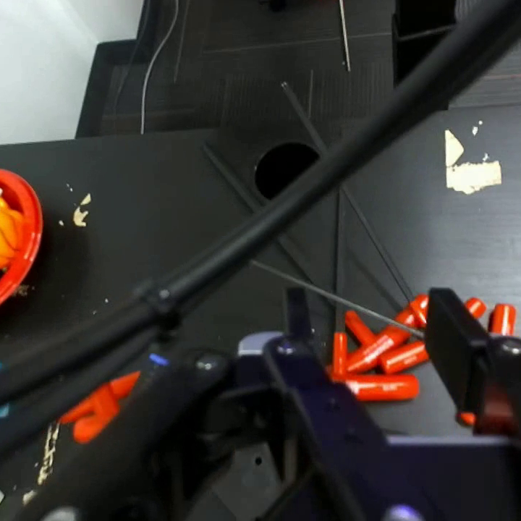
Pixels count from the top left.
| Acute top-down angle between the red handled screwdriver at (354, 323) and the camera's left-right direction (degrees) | 52 |
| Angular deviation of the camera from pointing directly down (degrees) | 25 |
